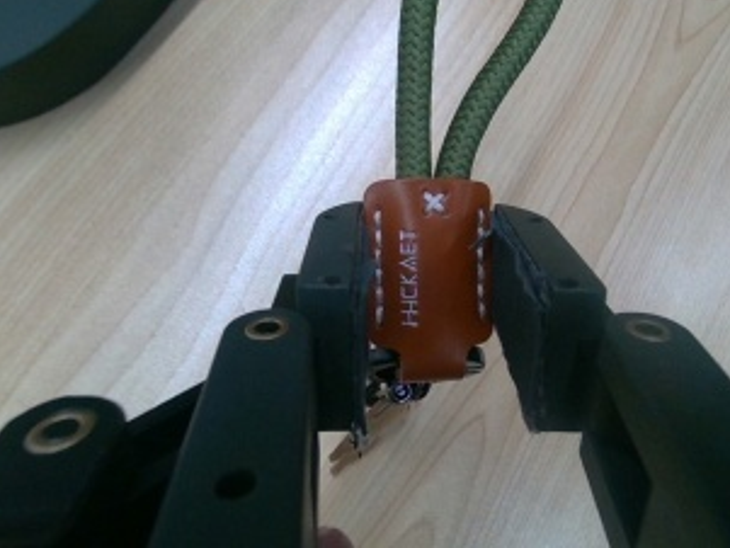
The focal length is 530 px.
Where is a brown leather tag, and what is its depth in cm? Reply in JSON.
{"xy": [425, 214], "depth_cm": 9.0}
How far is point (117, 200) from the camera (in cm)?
19.1
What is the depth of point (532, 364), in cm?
8.0
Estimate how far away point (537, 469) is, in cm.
18.6
